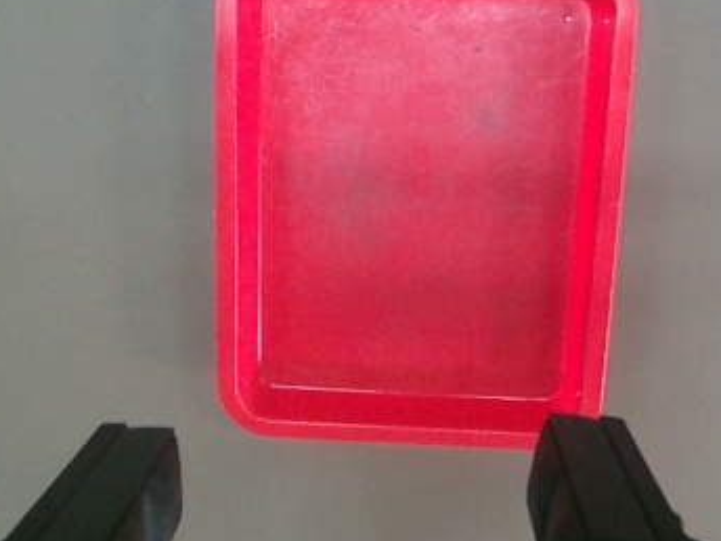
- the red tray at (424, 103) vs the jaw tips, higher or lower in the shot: higher
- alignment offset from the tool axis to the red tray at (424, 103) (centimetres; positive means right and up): 2.2, 6.5
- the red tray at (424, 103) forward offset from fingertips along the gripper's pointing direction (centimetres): 39.5
